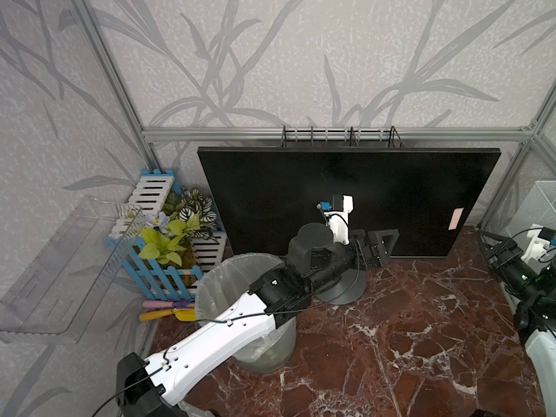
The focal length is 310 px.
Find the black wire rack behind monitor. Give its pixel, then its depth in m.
(289, 135), 0.958 m
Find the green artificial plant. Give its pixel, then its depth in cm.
(184, 210), 86.9 cm
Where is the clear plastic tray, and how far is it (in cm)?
(59, 295), 69.3 cm
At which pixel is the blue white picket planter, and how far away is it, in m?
(149, 195), 0.938 m
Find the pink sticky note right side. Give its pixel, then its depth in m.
(453, 224), 0.796 m
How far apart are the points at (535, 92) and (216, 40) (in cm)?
87.7
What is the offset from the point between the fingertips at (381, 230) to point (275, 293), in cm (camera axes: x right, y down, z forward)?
-19.6, 11.1, -14.3
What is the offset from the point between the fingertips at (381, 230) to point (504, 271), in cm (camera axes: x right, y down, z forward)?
26.6, 8.6, 2.3
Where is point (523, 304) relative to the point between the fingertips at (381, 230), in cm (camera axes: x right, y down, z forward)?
26.8, 14.6, -3.6
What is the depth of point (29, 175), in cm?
62.0
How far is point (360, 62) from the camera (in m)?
0.836
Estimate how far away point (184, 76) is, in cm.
85.1
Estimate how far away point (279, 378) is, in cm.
86.5
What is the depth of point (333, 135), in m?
0.952
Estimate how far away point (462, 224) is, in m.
0.796
